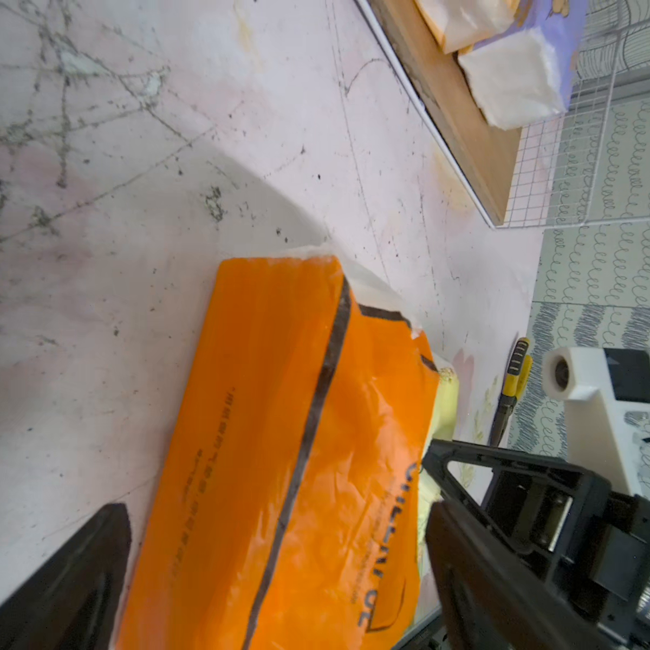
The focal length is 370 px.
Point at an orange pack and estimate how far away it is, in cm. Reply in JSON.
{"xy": [276, 560], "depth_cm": 10.9}
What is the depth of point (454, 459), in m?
0.217
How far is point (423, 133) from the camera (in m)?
0.275
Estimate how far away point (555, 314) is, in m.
0.602
